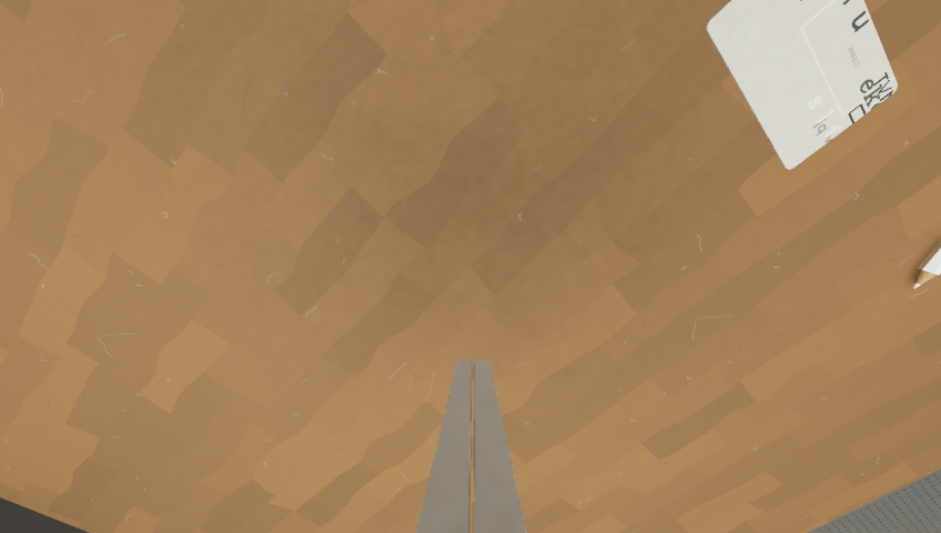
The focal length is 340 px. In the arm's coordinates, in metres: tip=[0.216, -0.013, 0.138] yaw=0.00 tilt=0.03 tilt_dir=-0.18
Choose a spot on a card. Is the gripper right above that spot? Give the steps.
Card: at (803, 68)
Where the gripper would land: (469, 265)
Offset right in the picture ≈ 0.151 m
Offset up in the picture ≈ 0.098 m
Picture right, in the arm's axes = (cos(yaw), sin(yaw)) = (cos(0.00), sin(0.00)) = (1.000, 0.000)
Picture up, in the arm's axes = (-sin(yaw), cos(yaw)) = (0.000, 1.000)
Move = offset right × picture right + offset up × picture up = 0.151 × (1.000, 0.000) + 0.098 × (0.000, 1.000) = (0.151, 0.098) m
New position = tip + move = (0.216, -0.013) + (0.151, 0.098) = (0.367, 0.085) m
Length of the move = √(0.151² + 0.098²) = 0.180 m
Lined up (within 0.02 m)? 0.180 ≥ 0.02, so no
